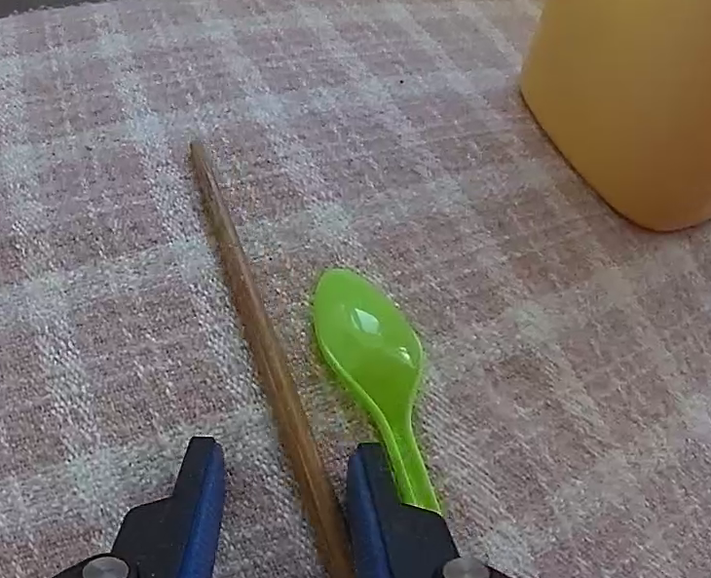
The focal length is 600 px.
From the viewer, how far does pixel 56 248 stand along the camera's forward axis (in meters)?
0.130

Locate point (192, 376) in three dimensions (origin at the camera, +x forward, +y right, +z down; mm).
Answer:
(122, -34, 18)

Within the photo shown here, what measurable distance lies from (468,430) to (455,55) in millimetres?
145

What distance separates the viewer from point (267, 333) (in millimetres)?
128

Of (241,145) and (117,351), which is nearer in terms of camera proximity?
(117,351)

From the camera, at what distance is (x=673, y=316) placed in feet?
0.548

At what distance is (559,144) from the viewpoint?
18.5cm

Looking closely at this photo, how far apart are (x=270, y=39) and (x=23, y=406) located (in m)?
0.144

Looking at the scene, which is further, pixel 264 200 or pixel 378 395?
pixel 264 200

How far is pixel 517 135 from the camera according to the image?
194 mm

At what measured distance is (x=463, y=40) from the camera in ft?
0.725

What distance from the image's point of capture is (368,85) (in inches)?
7.44

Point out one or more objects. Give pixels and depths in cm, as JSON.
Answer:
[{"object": "wooden chopstick", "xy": [269, 366], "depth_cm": 12.5}, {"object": "green plastic spoon", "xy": [371, 341], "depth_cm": 13.2}, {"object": "yellow container", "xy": [707, 24], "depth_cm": 11.9}]

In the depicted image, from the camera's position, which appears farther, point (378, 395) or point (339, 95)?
point (339, 95)

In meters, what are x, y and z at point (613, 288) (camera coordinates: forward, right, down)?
(0.166, 0.076, -0.001)

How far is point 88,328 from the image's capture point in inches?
4.78

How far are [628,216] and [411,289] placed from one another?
0.083m

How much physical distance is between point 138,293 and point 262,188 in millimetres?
44
